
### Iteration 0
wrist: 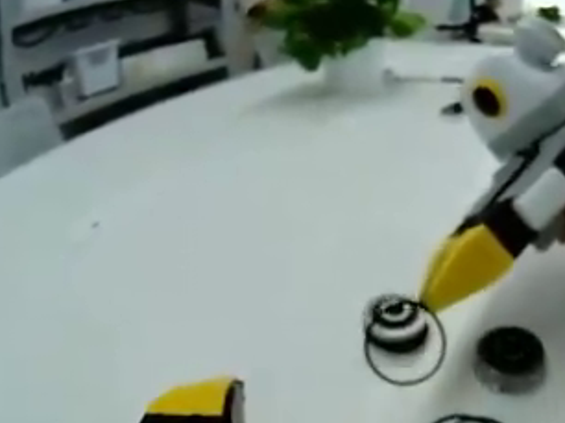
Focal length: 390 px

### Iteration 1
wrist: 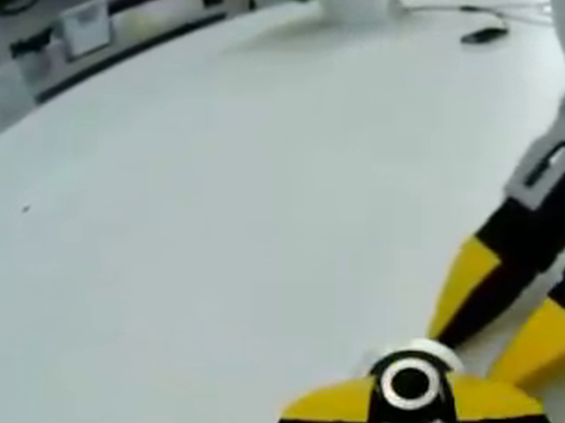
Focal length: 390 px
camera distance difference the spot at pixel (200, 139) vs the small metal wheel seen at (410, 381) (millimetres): 258
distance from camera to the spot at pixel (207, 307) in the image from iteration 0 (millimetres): 306
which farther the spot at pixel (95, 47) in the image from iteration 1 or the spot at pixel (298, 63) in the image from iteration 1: spot at pixel (95, 47) in the image from iteration 1
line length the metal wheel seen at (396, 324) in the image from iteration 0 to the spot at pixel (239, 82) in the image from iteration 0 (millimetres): 1145
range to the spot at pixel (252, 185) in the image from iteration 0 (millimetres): 494
